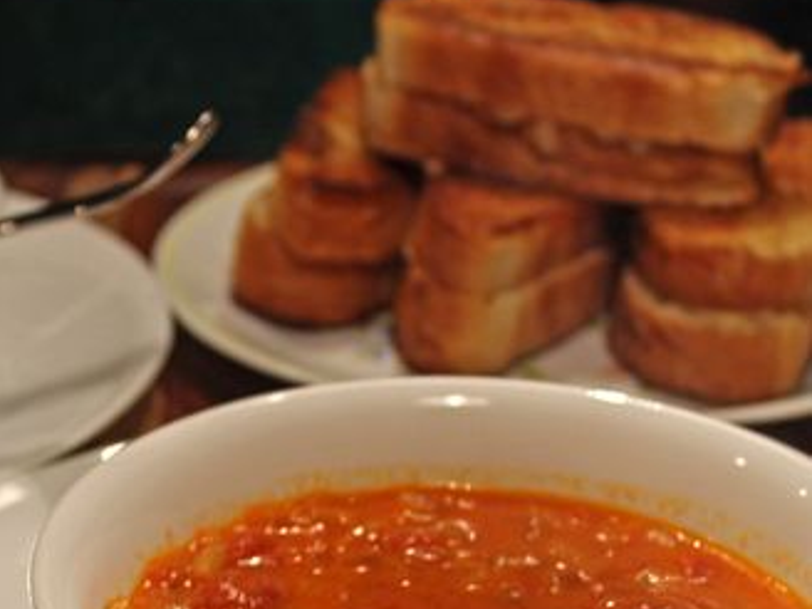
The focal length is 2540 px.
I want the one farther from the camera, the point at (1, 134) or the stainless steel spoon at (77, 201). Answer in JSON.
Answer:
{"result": "point at (1, 134)"}
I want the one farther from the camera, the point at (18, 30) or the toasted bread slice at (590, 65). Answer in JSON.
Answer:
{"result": "point at (18, 30)"}
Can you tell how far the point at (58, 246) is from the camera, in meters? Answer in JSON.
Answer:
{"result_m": 0.741}
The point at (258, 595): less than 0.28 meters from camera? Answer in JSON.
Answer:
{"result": false}
